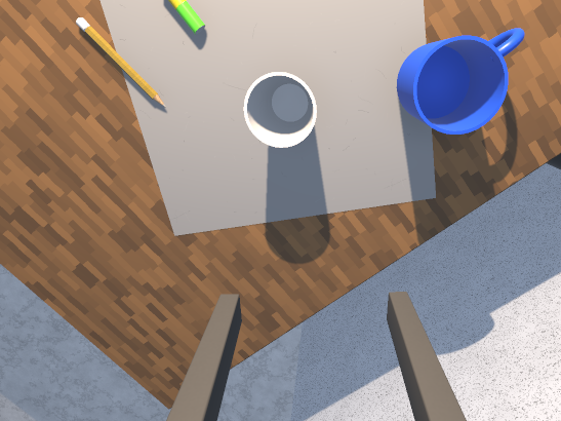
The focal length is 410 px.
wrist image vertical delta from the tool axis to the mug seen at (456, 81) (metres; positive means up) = 0.04
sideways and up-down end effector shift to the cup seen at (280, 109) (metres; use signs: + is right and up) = (-0.03, 0.01)
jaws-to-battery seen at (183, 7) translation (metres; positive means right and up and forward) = (-0.13, 0.11, 0.36)
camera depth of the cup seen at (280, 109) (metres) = 0.45
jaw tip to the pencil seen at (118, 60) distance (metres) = 0.43
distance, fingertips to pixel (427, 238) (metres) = 0.40
